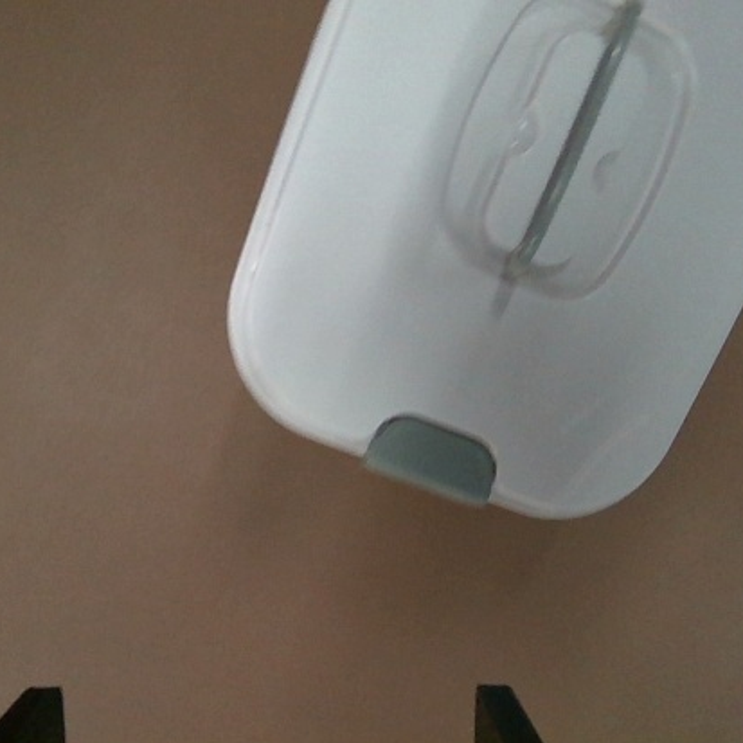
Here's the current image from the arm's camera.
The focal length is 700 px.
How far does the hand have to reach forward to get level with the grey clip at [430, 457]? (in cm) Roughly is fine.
Around 18 cm.
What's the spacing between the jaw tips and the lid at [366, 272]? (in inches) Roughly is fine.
Around 8 in.
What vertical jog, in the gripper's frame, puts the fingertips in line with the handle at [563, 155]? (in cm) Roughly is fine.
Up by 18 cm.
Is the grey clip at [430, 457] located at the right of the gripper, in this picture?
Yes.
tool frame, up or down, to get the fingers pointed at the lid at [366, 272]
Up.
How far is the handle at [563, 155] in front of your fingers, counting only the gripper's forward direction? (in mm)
Around 169 mm.
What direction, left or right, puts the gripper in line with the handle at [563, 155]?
Right.
